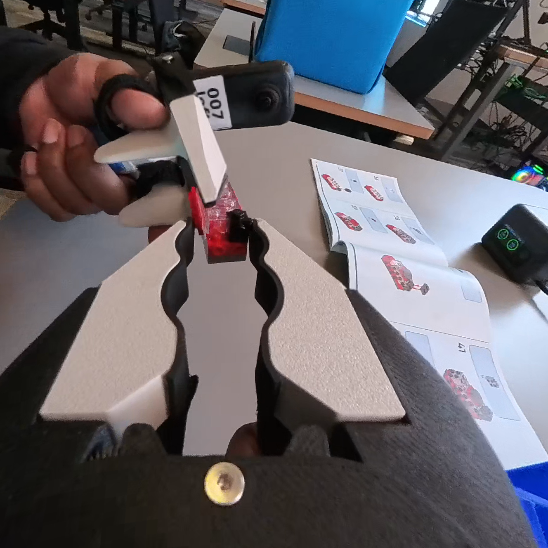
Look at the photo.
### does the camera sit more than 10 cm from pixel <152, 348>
nope

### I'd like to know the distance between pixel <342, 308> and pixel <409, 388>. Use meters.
0.025 m

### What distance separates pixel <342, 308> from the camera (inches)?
3.7 in

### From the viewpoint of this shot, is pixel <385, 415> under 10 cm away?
yep

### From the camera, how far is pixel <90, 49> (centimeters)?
277.4 cm

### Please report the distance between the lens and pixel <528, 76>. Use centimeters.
228.8 cm

